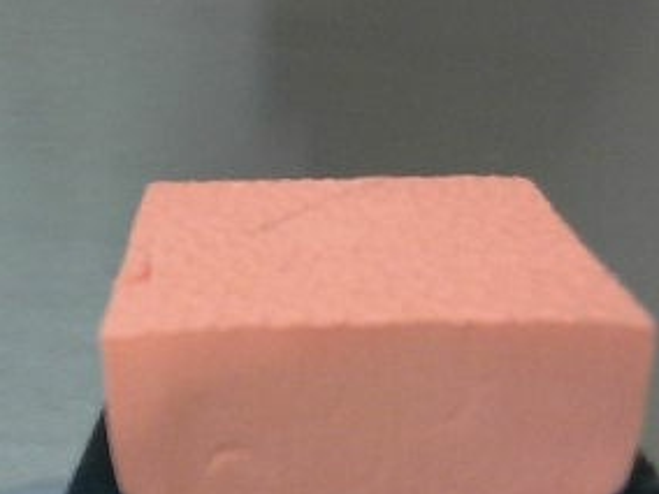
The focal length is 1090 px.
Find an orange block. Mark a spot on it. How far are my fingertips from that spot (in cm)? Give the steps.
Where the fingertips would meet: pixel (349, 424), depth ≈ 15.9 cm
Orange block: pixel (379, 383), depth ≈ 11.2 cm
Forward = object depth - fingertip depth = 11.2 - 15.9 = -4.7 cm
Right of the fingertips ≈ 0.0 cm
Down from the fingertips ≈ -1.6 cm
Distance = √(forward² + right² + down²) = √((-4.7)² + 0.0² + (-1.6)²) = 5.0 cm
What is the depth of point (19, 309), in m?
0.284
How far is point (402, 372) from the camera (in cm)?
11.2
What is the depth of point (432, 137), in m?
0.270
